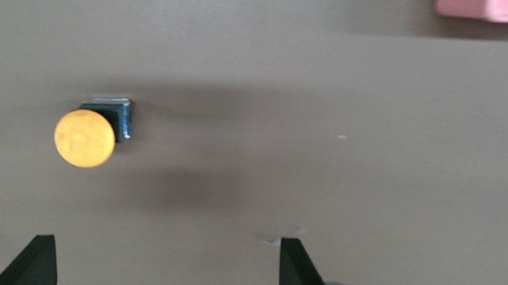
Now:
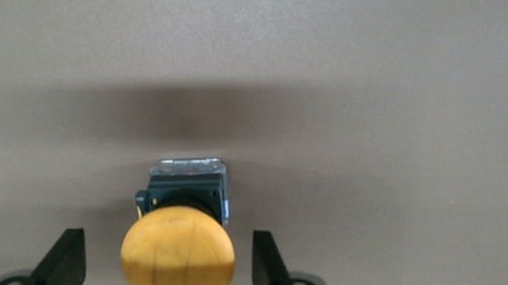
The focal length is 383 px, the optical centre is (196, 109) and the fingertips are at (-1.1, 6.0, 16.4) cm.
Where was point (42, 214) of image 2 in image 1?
[17, 129]
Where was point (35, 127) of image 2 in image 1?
[14, 74]
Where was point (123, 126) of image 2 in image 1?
[70, 78]
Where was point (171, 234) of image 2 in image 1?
[79, 122]
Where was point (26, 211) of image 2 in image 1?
[7, 126]
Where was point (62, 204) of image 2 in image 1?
[30, 123]
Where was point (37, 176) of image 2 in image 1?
[15, 104]
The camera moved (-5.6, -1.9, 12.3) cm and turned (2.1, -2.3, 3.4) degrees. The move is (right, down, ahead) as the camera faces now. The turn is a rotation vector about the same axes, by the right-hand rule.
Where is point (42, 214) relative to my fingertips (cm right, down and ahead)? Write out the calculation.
Same point in image 1: (17, 129)
Lens distortion: small
With the camera's turn undone = (17, 129) rotated by (-2.1, 2.3, -3.4) degrees = (37, 153)
Parallax in y = 153 − 214 = -61 px
Pixels from centre = 153 − 109 = 44 px
Depth = (focal length × move down − pixels from centre × move ahead) / parallax = (383 × (-1.9) − 44 × 12.3) / (-61) = (-727.7 − 541.2) / (-61) = -1268.9 / (-61) = 20.8 cm
Right of the camera = (x − centre x) × depth / focal length = (42 − 196) × 20.8 / 383 = -8.4 cm
Down from the camera = (y − centre y) × depth / focal length = (214 − 109) × 20.8 / 383 = 5.7 cm
Offset = (right, down, depth) − fingertips = (-8.4, 5.7, 20.8) − (-1.1, 6.0, 16.4) = (-7.3, -0.3, 4.4) cm
Would closing now pinch that exact spot? no
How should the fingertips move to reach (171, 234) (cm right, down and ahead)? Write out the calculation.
Same point in image 1: (79, 122)
Lens distortion: small
With the camera's turn undone = (79, 122) rotated by (-2.1, 2.3, -3.4) degrees = (97, 142)
Parallax in y = 142 − 234 = -92 px
Pixels from centre = 142 − 109 = 33 px
Depth = (focal length × move down − pixels from centre × move ahead) / parallax = (383 × (-1.9) − 33 × 12.3) / (-92) = (-727.7 − 405.9) / (-92) = -1133.6 / (-92) = 12.3 cm
Right of the camera = (x − centre x) × depth / focal length = (171 − 196) × 12.3 / 383 = -0.8 cm
Down from the camera = (y − centre y) × depth / focal length = (234 − 109) × 12.3 / 383 = 4.0 cm
Offset = (right, down, depth) − fingertips = (-0.8, 4.0, 12.3) − (-1.1, 6.0, 16.4) = (0.3, -2.0, -4.1) cm
Would closing now pinch that exact spot? no
